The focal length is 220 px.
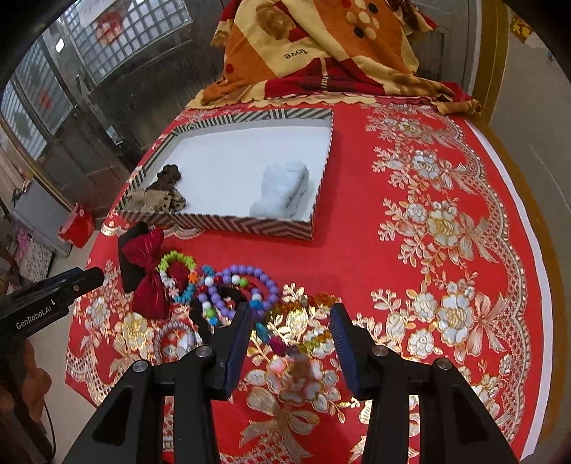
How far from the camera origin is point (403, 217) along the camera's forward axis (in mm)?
228

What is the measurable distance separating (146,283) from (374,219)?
0.27 meters

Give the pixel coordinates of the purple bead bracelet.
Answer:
(246,285)

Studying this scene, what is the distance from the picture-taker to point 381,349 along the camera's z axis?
2.95 inches

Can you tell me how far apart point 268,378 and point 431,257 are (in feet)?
0.67

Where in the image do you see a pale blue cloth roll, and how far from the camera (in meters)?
[281, 192], 0.217 meters

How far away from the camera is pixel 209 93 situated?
1.503 feet

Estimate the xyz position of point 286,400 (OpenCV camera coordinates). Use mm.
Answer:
(-1, 131, 165)

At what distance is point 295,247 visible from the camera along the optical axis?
0.23 metres

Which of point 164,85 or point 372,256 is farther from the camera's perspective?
point 164,85

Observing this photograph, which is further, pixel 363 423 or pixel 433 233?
pixel 433 233

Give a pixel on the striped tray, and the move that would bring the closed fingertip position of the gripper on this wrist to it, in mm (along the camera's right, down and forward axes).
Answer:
[228,222], offset (-65, -69, 100)

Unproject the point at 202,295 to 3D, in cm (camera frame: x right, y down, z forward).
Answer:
(-8.5, 4.2, 20.6)

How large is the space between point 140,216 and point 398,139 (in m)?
0.42

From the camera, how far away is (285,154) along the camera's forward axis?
30.0 centimetres

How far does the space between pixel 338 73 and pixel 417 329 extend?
0.56m

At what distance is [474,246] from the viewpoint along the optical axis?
0.19 metres

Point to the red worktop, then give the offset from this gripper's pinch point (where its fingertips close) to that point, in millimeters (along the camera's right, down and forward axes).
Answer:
[357,250], offset (70, -40, 91)

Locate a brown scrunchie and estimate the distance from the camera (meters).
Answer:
(169, 176), 0.306 meters

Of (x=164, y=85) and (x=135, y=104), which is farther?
(x=135, y=104)

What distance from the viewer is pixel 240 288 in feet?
0.71

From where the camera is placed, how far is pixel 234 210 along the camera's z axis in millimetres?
266
